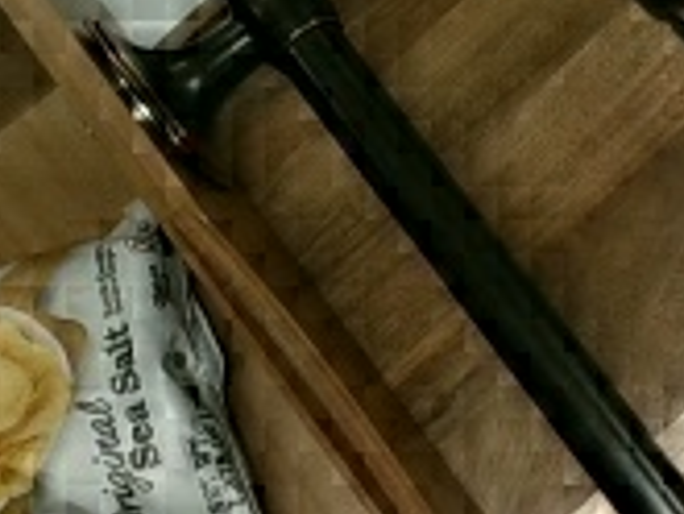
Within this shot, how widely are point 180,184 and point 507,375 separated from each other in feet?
0.446

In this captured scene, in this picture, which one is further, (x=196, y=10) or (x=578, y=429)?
(x=196, y=10)

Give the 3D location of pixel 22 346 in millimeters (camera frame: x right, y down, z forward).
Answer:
(-98, 28, 416)

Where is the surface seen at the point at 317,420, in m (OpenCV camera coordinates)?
(-0.007, 0.045, 0.353)

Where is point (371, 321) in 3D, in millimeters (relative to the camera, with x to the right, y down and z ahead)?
(10, 22, 450)

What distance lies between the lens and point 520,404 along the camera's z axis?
433mm

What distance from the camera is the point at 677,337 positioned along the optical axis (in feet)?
1.392

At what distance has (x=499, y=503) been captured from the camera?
1.408ft

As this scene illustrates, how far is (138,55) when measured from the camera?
41.0 cm

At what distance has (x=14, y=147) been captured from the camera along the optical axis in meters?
0.475

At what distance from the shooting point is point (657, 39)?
44.2 centimetres

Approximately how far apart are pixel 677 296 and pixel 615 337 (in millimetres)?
26

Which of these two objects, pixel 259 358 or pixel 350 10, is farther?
pixel 350 10

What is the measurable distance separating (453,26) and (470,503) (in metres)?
0.168

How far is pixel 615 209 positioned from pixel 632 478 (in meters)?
0.117

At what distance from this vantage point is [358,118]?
0.393m

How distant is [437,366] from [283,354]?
9.0cm

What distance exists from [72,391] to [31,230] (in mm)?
85

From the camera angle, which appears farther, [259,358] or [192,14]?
[192,14]

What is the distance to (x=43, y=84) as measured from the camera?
466 millimetres

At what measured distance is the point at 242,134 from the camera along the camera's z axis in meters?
0.468
